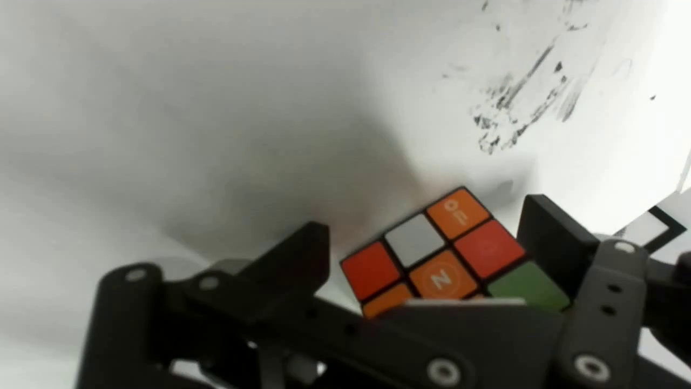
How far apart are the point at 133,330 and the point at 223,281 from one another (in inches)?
0.84

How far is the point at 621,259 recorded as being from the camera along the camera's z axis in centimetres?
11.1

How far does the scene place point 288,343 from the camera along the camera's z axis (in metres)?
0.083

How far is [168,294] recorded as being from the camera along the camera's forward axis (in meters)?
0.097

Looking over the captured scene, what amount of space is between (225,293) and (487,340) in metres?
0.059

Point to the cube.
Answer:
(442,273)

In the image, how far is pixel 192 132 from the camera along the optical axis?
0.358 feet

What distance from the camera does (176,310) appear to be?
0.301 ft

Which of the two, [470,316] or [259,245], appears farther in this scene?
[259,245]

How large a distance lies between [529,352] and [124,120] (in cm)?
10.8

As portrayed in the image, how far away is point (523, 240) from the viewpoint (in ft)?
0.521

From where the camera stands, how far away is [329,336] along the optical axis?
0.260 ft

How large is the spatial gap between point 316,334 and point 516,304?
49mm

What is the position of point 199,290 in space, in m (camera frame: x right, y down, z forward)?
(-0.035, 0.023, 0.094)

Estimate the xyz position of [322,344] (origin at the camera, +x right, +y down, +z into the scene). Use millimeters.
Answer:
(-5, 29, 79)

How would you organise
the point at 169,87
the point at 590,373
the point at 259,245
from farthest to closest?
the point at 259,245, the point at 169,87, the point at 590,373

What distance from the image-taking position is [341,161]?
13.8 cm

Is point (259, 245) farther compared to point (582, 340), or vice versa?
point (259, 245)
